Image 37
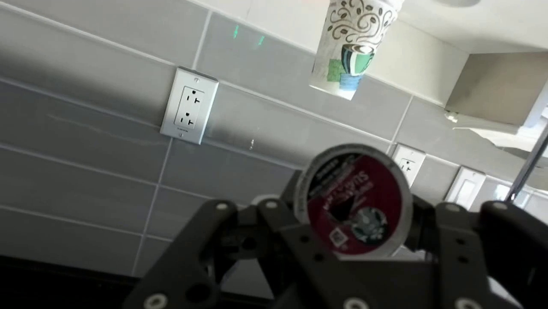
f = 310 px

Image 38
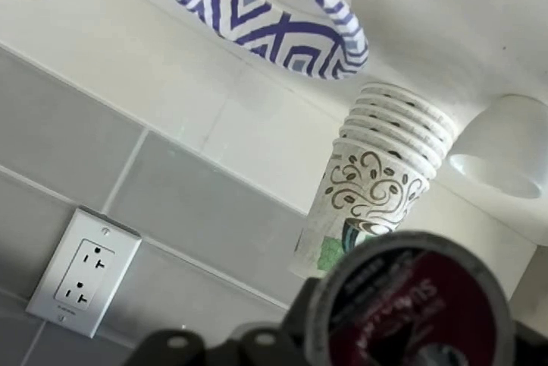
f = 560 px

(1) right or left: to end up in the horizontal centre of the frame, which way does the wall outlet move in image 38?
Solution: right
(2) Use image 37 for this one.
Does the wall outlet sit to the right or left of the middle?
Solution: left
